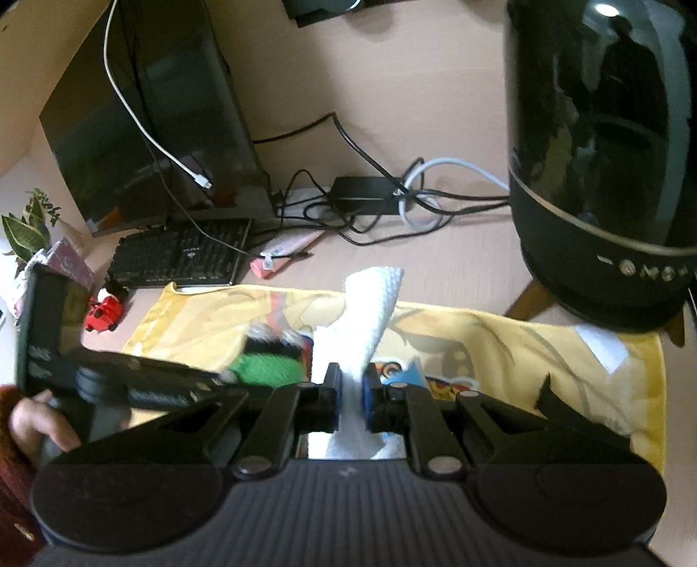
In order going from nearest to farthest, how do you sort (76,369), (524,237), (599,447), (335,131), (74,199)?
(599,447) < (76,369) < (524,237) < (335,131) < (74,199)

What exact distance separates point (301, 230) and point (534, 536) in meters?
0.472

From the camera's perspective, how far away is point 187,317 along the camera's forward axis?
0.441 m

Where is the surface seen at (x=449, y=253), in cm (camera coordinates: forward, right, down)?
(37.8, 12.4, -5.0)

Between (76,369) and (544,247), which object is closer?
(76,369)

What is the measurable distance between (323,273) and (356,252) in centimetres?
5.2

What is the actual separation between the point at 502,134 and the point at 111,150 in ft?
2.038

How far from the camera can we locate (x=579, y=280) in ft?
0.631

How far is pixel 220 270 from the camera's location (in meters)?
0.446

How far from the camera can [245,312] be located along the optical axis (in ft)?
1.340

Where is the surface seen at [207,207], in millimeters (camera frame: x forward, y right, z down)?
(426, -199, -126)

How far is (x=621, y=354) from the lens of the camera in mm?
216

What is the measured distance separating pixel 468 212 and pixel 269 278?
0.917 feet

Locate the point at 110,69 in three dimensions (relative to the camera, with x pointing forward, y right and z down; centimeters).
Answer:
(29.6, -35.0, -33.6)

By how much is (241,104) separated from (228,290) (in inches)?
11.51

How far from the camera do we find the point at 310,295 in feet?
1.290

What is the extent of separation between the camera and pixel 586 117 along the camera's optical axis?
12.2 centimetres

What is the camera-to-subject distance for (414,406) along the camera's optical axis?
0.271 feet

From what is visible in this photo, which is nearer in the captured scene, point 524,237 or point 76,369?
point 76,369

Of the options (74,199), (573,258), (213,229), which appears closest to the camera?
(573,258)

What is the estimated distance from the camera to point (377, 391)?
10.2 centimetres

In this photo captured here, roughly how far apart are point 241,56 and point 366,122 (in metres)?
0.216

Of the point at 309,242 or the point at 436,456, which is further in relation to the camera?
the point at 309,242
